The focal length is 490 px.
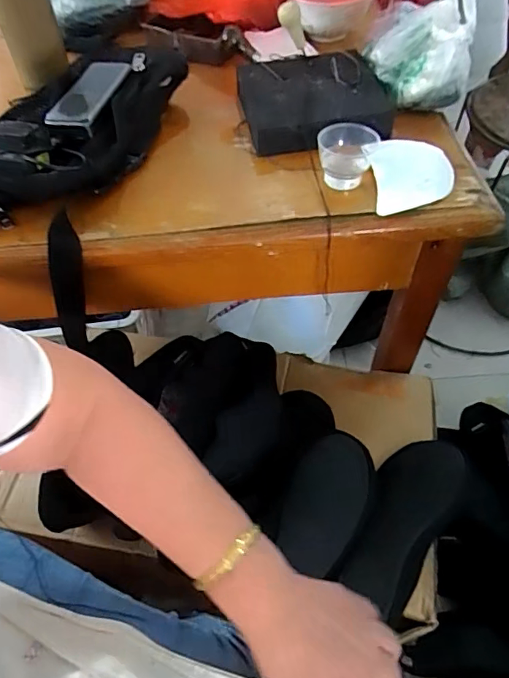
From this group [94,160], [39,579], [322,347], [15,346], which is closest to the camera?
[15,346]

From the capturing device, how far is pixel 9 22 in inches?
23.38

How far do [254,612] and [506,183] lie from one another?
1.007 m

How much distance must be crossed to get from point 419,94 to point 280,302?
1.611 feet

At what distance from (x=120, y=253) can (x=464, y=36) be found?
39.0 cm

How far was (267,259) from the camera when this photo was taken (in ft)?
1.602

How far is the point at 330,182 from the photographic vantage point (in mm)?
488

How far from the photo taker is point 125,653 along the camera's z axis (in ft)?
1.146

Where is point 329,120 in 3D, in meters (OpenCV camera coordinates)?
(0.074, -0.218, 0.498)

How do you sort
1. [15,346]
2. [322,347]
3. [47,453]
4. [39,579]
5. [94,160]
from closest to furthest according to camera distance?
[15,346] < [47,453] < [39,579] < [94,160] < [322,347]

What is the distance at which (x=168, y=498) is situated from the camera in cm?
34.0

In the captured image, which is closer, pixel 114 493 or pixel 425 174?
pixel 114 493

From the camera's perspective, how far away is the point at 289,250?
48.0 cm

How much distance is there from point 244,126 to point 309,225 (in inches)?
6.88

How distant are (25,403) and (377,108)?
44.9 centimetres

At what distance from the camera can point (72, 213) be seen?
47.2 cm

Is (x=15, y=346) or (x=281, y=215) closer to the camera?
(x=15, y=346)

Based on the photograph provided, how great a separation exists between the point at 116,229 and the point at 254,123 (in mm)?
180

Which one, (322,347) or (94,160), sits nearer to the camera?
(94,160)

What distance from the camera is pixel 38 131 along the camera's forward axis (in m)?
0.488

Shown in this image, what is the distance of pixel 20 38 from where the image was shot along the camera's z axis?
609mm

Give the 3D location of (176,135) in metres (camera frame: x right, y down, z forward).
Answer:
(-0.090, -0.234, 0.566)

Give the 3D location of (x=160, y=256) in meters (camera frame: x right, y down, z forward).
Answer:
(-0.091, -0.079, 0.470)
